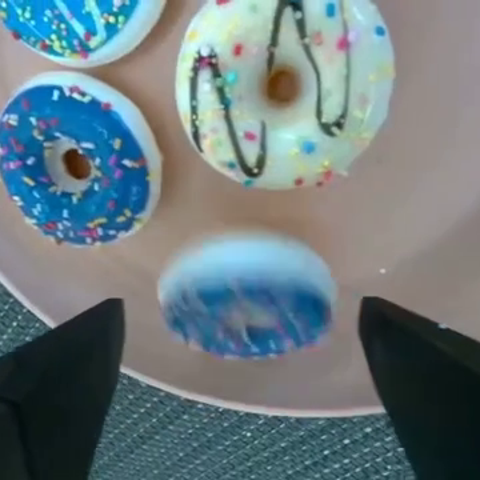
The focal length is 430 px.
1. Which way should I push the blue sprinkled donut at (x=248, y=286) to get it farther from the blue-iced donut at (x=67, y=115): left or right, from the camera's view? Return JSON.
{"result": "right"}
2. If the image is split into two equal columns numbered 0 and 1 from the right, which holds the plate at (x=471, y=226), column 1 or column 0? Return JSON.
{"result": "column 0"}
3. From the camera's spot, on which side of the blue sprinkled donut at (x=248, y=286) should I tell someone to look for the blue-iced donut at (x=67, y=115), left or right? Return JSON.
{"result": "left"}
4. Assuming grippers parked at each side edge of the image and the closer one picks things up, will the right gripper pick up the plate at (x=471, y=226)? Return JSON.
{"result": "yes"}
